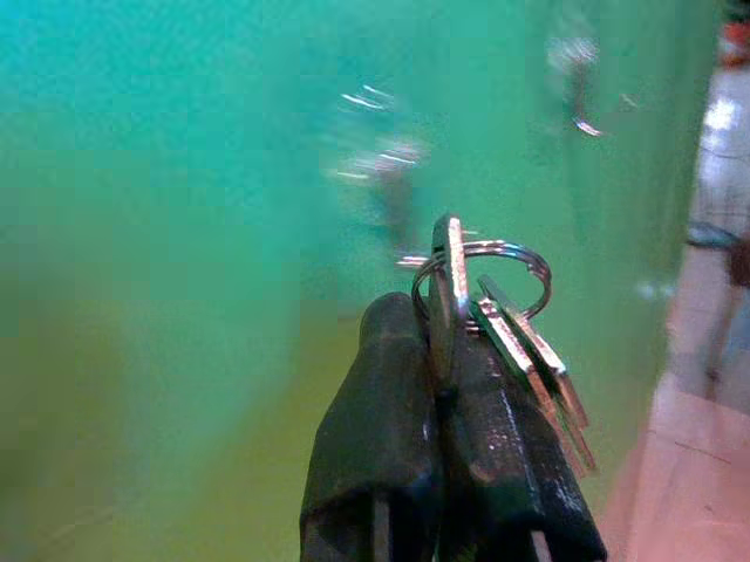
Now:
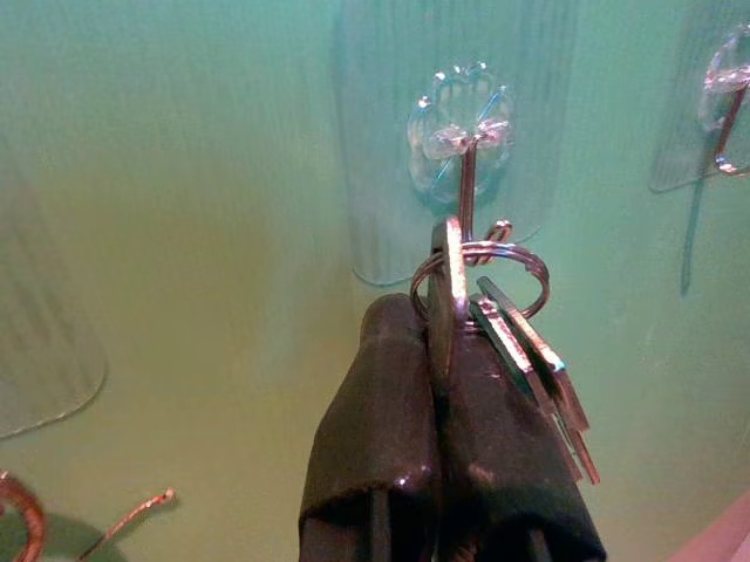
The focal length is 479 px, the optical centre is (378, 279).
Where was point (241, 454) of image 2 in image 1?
out of view
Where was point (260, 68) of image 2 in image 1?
out of view
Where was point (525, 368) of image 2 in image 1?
on the gripper
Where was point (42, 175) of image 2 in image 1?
out of view
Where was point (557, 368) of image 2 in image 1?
on the gripper
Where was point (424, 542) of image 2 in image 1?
on the gripper
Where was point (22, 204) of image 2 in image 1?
out of view
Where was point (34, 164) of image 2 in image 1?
out of view
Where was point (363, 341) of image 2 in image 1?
on the gripper
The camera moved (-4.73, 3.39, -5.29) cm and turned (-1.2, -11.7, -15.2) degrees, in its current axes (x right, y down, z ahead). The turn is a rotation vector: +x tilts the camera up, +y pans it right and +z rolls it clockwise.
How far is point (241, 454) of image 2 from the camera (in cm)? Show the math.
Match in image 1: out of view, so can't triangulate
Depth ≈ 13.8 cm
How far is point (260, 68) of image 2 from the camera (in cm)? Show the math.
Match in image 1: out of view, so can't triangulate
Depth ≈ 9.9 cm
